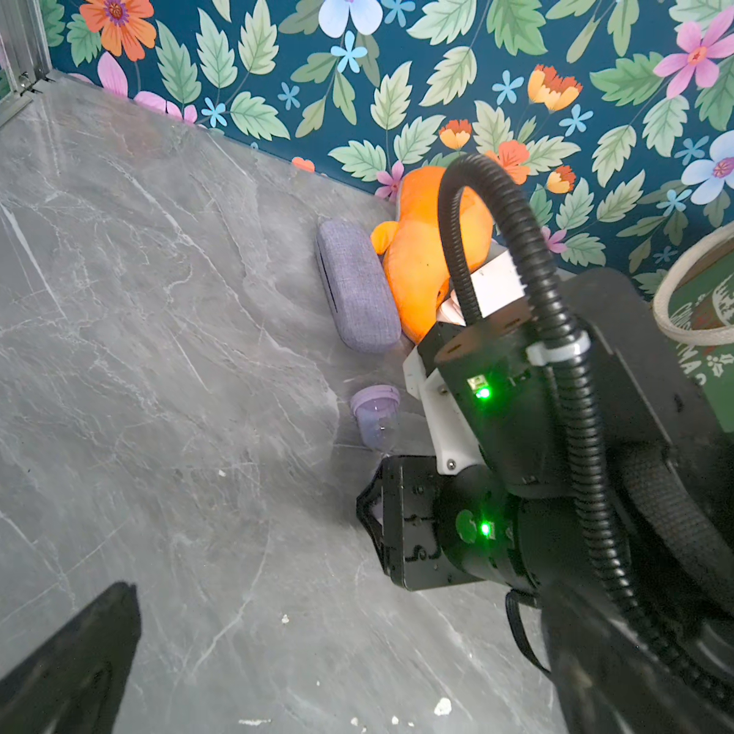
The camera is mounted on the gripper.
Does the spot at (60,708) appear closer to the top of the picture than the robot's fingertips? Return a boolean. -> false
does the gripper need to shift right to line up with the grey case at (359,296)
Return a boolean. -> true
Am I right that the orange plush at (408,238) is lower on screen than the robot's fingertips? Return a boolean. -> false
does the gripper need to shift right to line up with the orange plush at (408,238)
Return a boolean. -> true
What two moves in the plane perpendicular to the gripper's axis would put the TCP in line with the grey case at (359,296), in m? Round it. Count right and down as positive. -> 0.01, 0.03
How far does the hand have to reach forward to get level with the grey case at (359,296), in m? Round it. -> 0.32
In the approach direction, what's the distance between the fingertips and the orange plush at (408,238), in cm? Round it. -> 38
